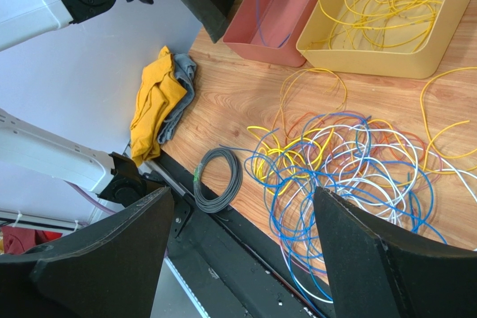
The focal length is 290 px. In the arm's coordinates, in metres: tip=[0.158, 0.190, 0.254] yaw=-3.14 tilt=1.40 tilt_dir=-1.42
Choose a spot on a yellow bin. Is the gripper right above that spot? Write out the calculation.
Yellow bin: pixel (360, 52)
Where the gripper would land: (382, 251)
Offset right in the picture ≈ 0.038 m (measured in the arm's xy plane; from this camera angle, the point appears left of the landing spot)
Offset up in the picture ≈ 0.225 m
Picture right, in the arm's axes = (cos(yaw), sin(yaw)) = (cos(-3.14), sin(-3.14)) = (-1.000, -0.002)
Picture up, in the arm's axes = (-sin(yaw), cos(yaw)) = (0.002, -1.000)
Move = offset right * picture right + offset up * picture up = 0.038 * (-1.000, -0.002) + 0.225 * (0.002, -1.000) = (-0.038, -0.225) m
New position = tip + move = (0.158, 0.190) + (-0.038, -0.225) = (0.120, -0.035) m
Distance to move = sqrt((-0.038)^2 + (-0.225)^2) = 0.228 m
Lined up (within 0.02 m)? 0.228 >= 0.02, so no
